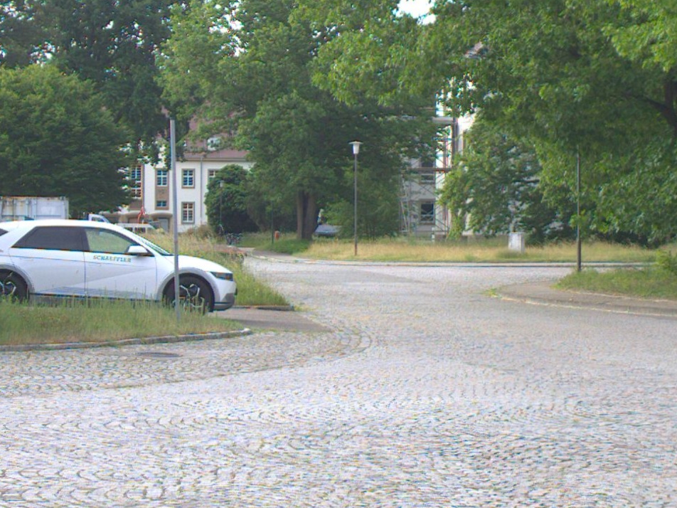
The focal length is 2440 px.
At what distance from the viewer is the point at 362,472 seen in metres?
16.2

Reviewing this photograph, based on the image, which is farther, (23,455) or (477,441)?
(477,441)

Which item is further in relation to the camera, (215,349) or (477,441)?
(215,349)

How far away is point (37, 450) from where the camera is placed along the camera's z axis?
671 inches

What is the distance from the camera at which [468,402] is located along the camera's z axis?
860 inches

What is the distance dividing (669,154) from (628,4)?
529 centimetres

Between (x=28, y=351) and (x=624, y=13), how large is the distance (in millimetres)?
22675

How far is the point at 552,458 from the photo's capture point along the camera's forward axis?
57.5ft

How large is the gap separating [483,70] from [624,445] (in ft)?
128

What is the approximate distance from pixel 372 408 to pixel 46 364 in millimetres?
8567

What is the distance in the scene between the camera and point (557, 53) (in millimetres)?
50216

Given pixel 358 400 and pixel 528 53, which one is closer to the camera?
pixel 358 400

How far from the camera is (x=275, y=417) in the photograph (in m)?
19.8

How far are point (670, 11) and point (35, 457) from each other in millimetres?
31422

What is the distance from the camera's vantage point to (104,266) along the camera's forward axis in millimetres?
39317

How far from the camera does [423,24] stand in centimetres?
5740

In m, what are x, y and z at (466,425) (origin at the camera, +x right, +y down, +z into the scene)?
(1.02, 1.36, 19.50)

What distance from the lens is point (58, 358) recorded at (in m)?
29.6

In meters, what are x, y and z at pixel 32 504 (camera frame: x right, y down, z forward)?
(-1.74, 1.42, 13.80)

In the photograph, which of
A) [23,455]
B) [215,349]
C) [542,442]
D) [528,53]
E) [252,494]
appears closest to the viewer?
[252,494]

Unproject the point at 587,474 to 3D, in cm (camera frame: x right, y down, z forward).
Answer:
(169, 149, 1672)

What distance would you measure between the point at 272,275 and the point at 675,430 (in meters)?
28.3

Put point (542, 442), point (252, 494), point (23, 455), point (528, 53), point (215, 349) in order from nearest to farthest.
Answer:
point (252, 494), point (23, 455), point (542, 442), point (215, 349), point (528, 53)
